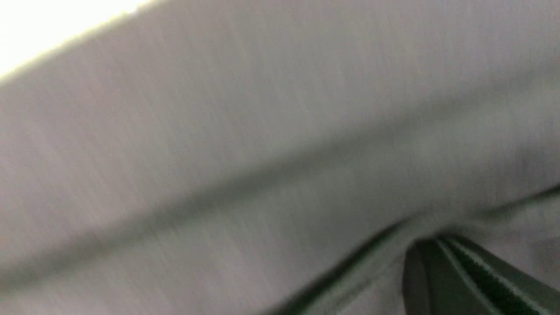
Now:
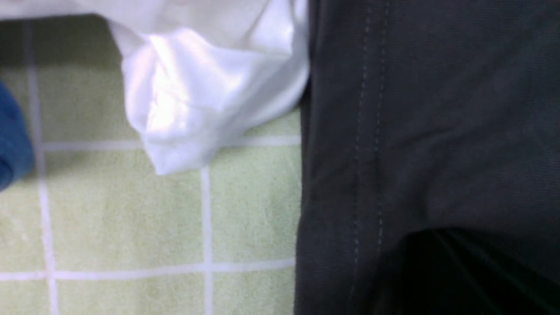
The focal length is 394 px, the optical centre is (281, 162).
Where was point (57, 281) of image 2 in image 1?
out of view
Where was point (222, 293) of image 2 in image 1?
out of view
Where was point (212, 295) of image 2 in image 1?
out of view
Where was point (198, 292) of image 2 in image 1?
out of view
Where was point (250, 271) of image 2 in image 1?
out of view
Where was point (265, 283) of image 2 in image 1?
out of view
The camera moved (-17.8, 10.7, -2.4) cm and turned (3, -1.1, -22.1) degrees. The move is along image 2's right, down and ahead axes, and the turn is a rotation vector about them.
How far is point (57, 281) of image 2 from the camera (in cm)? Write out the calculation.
Same point in image 1: out of view, so can't triangulate
Estimated depth ≈ 11.5 cm
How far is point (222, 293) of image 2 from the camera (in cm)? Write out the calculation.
Same point in image 1: out of view, so can't triangulate
Estimated depth ≈ 12.0 cm
